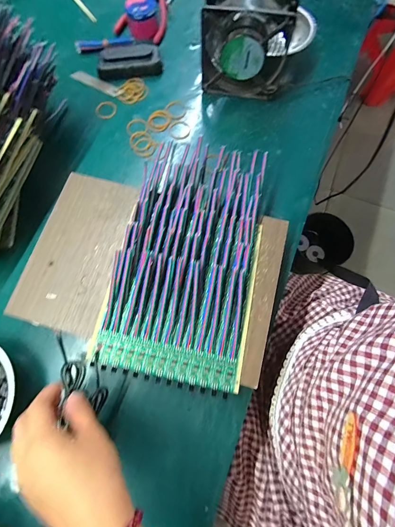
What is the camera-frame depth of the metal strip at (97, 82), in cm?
47.5
